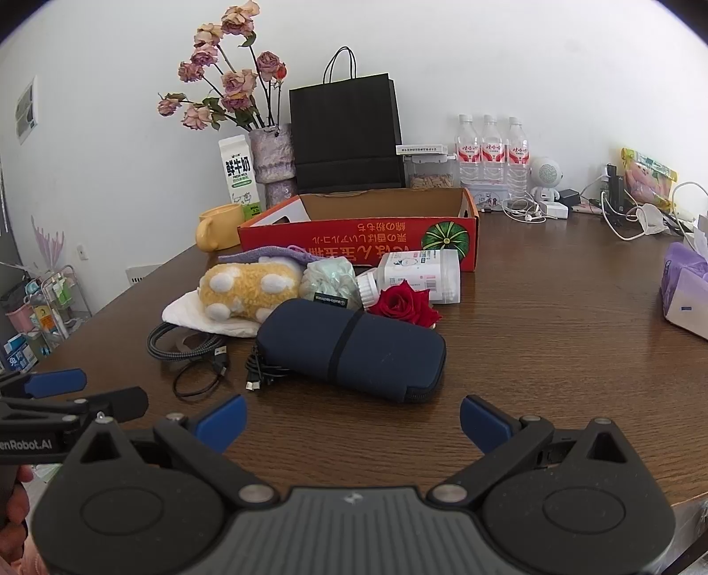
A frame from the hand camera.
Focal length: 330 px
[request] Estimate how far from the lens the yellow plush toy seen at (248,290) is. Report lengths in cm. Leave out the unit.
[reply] 29.8
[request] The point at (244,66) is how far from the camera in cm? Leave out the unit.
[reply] 70.1
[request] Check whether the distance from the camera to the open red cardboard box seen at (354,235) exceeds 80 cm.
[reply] No
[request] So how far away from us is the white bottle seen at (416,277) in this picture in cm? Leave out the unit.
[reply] 31.0
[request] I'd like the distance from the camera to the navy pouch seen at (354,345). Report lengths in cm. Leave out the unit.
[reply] 22.7
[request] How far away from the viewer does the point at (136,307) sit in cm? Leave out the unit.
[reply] 43.2
